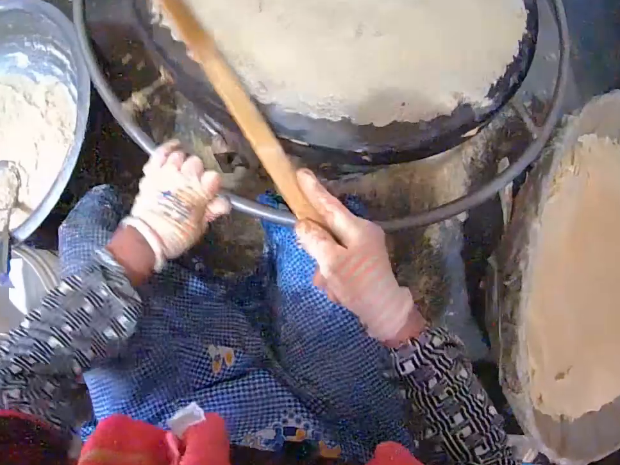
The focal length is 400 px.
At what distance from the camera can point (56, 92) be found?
2.208 ft

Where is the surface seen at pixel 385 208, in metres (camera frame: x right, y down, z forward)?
(0.195, -0.057, 0.997)

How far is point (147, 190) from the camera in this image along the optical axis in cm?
42.6

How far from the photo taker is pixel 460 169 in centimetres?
98.9

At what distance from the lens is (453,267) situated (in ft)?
3.13

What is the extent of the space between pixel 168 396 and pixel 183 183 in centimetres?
25.4

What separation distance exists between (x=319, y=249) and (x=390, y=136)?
0.18m

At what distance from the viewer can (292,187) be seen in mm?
392

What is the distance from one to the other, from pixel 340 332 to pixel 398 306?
0.14 metres

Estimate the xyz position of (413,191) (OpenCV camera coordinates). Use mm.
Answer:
(268, -99, 989)

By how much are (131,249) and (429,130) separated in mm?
375

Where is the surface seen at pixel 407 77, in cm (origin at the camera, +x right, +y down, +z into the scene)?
(12.5, -18.1, 44.6)

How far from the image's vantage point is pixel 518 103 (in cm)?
48.5

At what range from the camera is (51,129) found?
2.167 feet

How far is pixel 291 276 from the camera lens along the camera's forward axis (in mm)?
518

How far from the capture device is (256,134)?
38.7 cm
